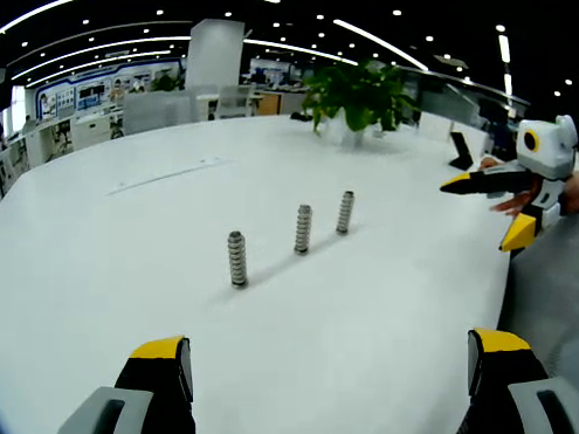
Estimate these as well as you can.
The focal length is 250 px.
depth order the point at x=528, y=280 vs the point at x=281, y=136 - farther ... the point at x=281, y=136
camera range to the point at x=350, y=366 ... 16.4 centimeters
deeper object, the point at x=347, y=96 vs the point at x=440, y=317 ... the point at x=347, y=96
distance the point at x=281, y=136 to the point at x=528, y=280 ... 78.9 centimeters
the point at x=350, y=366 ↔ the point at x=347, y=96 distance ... 71.1 centimeters
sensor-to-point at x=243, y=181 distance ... 45.9 centimeters
